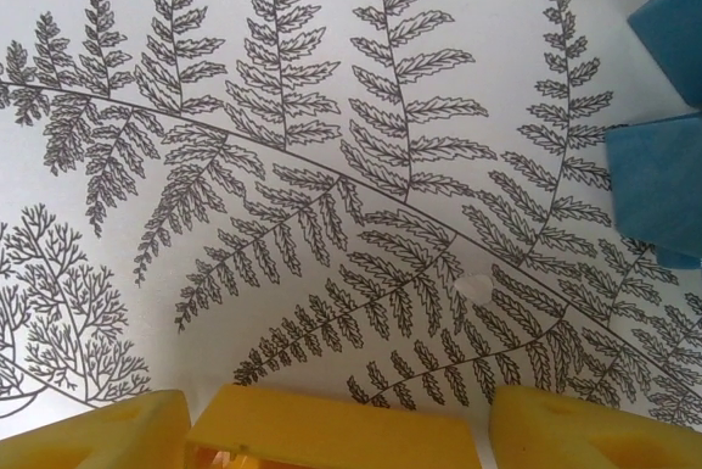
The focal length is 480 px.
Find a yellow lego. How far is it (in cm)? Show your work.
Pixel: (273, 456)
Opposite edges: (186, 453), (476, 453)
Span in the image = 476 - 186 = 290 px
Real span ~ 5.0 cm
Distance from the camera = focal length * real span / span in the image = 480 * 5.0 / 290 = 8.3 cm
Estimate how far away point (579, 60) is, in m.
0.083
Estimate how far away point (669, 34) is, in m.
0.075
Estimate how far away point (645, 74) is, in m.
0.083
